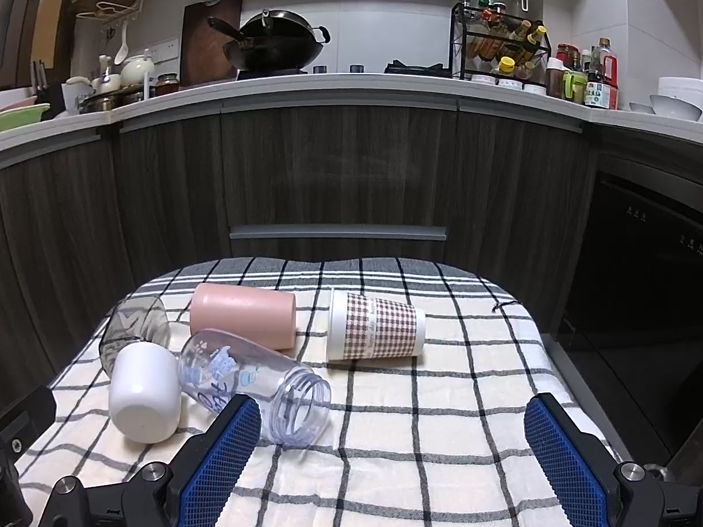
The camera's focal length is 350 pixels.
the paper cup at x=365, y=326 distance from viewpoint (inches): 13.0
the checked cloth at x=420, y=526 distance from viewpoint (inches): 8.0
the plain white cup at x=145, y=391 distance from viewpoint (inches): 8.5
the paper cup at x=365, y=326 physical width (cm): 5.8
